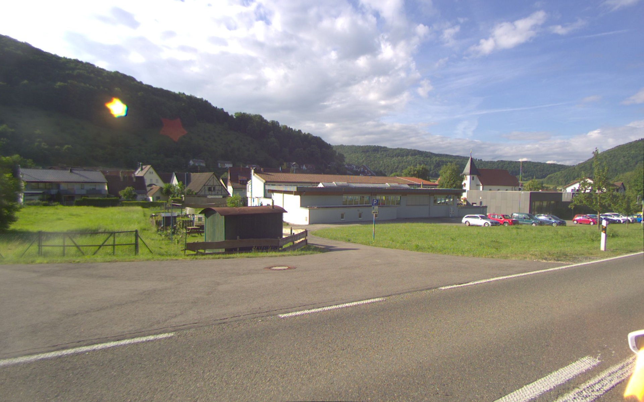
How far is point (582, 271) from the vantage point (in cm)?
751

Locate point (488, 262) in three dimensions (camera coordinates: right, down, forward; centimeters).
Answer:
(431, 149, 869)

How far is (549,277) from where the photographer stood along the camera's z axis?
268 inches

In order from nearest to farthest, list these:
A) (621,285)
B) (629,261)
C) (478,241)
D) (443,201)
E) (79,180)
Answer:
(621,285) < (629,261) < (478,241) < (443,201) < (79,180)

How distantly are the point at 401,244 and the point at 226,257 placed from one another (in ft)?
30.2

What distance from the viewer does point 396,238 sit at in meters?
20.3

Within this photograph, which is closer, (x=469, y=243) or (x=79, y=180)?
(x=469, y=243)

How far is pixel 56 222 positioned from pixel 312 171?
48.1 m

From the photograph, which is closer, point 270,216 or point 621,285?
point 621,285

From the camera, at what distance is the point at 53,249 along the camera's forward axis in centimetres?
1329

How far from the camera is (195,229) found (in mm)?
27975

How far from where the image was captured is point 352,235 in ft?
74.9

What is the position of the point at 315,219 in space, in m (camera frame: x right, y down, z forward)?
(-1.27, 2.12, 43.98)

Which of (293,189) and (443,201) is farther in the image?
(443,201)

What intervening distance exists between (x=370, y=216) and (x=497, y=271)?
4198 cm

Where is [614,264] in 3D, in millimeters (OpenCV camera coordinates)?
(7428, 1514, 8463)

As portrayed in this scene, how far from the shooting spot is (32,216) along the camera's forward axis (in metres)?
39.3

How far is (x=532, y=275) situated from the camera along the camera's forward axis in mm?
6968

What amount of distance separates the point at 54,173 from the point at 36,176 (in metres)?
3.70

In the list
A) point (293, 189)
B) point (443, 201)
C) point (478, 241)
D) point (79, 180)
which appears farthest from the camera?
point (79, 180)

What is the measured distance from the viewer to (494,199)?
71505 mm

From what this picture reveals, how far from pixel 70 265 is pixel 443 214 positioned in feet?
182

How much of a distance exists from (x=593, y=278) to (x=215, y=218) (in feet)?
41.7
